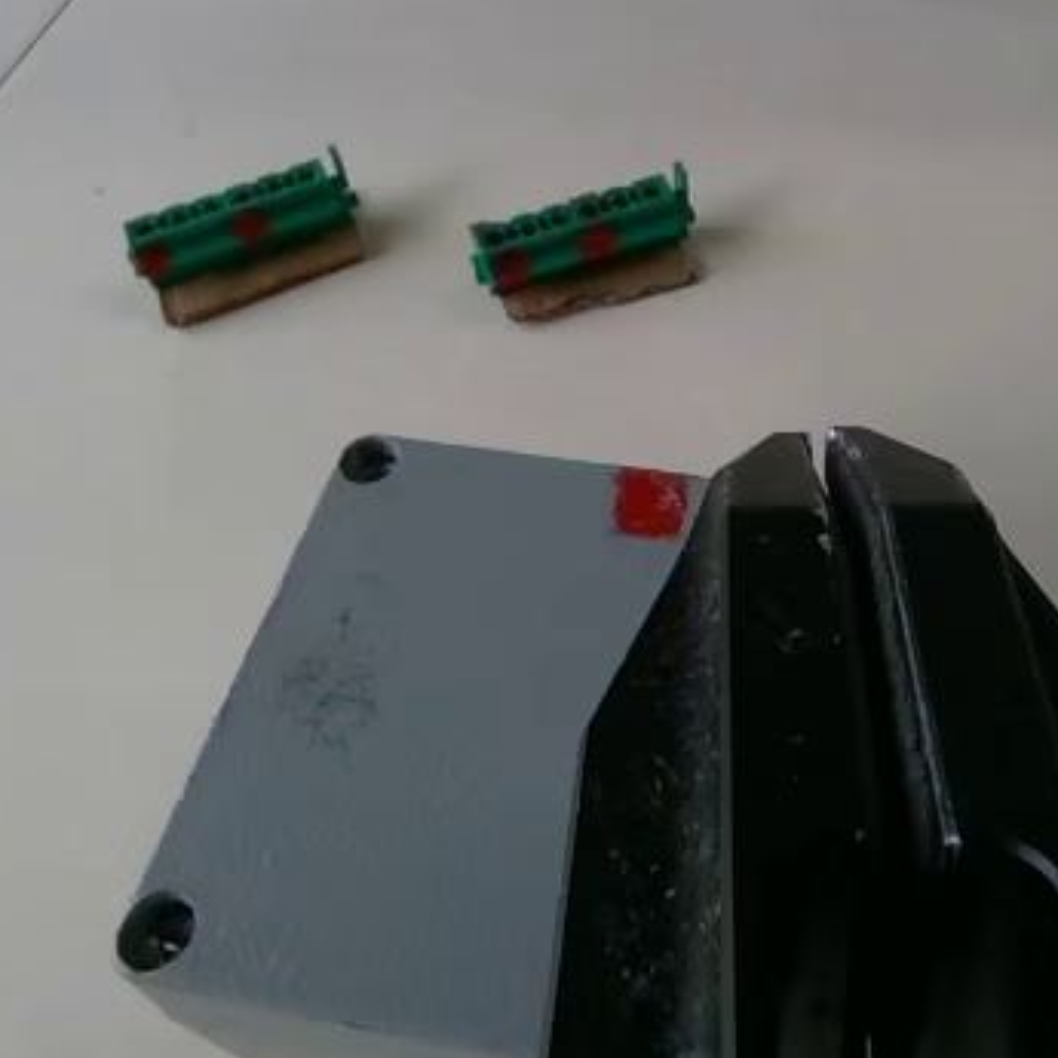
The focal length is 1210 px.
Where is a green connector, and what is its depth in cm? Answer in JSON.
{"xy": [547, 243], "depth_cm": 24.5}
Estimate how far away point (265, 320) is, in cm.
24.8
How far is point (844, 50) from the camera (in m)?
0.306
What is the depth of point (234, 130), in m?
0.288
